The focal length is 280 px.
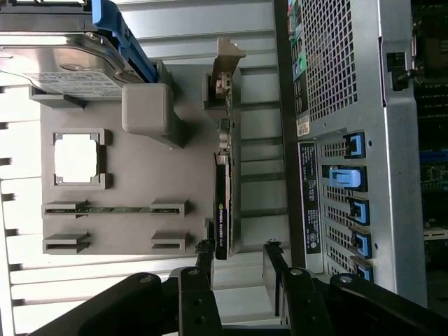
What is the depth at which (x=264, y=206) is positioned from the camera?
12.23 inches

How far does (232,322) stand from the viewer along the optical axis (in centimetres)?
31.4

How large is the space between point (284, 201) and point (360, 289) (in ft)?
0.716

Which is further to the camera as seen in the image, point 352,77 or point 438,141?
point 438,141

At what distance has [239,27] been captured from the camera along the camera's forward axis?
0.304 m

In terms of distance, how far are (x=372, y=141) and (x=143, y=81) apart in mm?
186

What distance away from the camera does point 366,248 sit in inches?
6.41

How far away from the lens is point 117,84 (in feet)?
0.756

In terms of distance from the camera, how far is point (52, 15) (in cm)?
15.0

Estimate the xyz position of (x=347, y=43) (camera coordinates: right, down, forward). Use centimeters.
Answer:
(7.8, -8.1, 17.2)

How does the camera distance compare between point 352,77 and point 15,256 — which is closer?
point 352,77

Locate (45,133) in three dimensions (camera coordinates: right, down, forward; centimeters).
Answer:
(-19.5, -4.2, 29.8)

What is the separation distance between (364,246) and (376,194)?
0.033 m

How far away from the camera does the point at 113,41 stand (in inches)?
6.45

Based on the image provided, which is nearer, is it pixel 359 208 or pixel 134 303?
pixel 134 303

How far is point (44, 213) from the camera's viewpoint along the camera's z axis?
27.3 cm

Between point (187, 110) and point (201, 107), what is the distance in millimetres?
15
